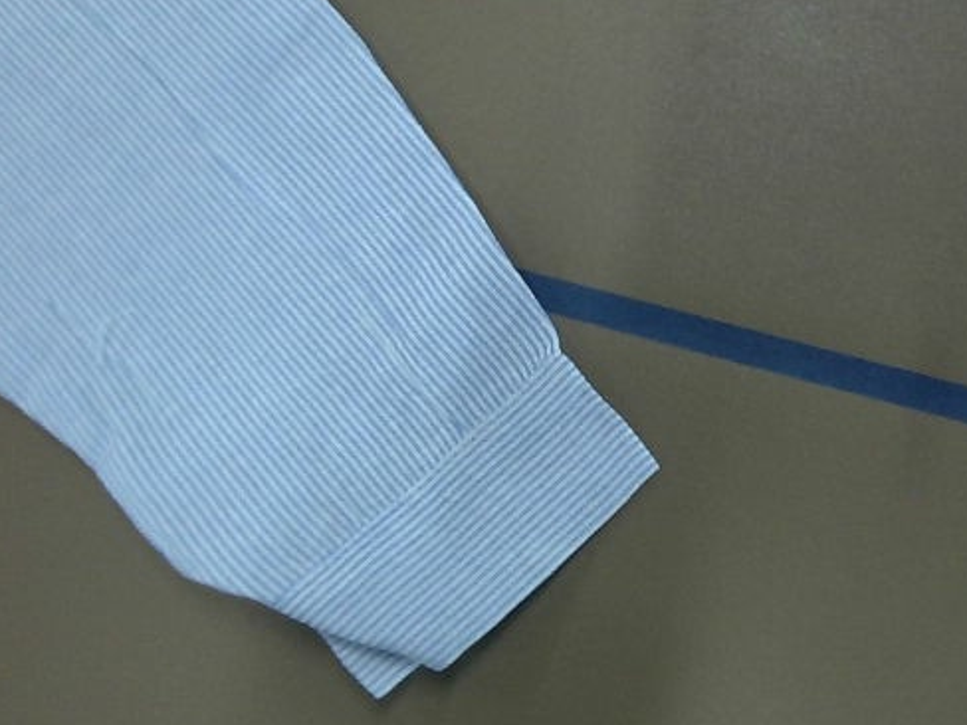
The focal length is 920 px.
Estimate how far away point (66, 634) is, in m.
0.27
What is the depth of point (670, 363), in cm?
25.9
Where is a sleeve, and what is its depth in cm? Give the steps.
Pixel: (250, 298)
Opposite edges: (73, 447), (430, 145)
Span in the image = √((430 - 73)² + (447 - 145)²) = 468 px
Physical span ≈ 13.4 cm
Depth = focal length × physical span / span in the image = 920 × 13.4 / 468 = 26.3 cm
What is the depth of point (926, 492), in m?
0.26
